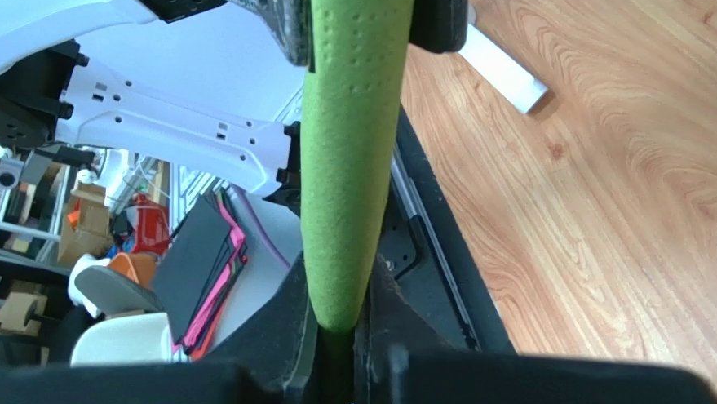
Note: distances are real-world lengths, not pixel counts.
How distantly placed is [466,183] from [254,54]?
17.58 inches

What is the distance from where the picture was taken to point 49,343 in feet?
11.698

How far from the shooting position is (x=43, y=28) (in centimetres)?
29.9

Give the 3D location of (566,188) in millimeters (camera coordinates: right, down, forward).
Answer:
(172, -11, 442)

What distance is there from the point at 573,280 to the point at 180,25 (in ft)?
2.047

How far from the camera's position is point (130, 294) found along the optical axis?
1.677 meters

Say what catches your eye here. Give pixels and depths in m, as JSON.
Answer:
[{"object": "roll", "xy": [352, 130], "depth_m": 0.069}]

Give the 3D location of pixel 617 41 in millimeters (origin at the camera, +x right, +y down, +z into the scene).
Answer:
(216, -134, 445)

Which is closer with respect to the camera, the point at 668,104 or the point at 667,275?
the point at 667,275

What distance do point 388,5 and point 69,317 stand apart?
13.285 feet

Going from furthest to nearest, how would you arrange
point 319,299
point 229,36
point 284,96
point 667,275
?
point 284,96, point 229,36, point 667,275, point 319,299

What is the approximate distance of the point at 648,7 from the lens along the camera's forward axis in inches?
17.02

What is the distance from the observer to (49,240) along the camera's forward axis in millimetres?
4139

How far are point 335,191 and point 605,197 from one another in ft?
1.281

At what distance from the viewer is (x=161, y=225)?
340.6cm

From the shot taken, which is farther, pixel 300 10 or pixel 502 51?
pixel 502 51

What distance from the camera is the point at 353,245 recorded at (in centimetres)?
8.3

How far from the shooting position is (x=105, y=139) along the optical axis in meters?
0.428
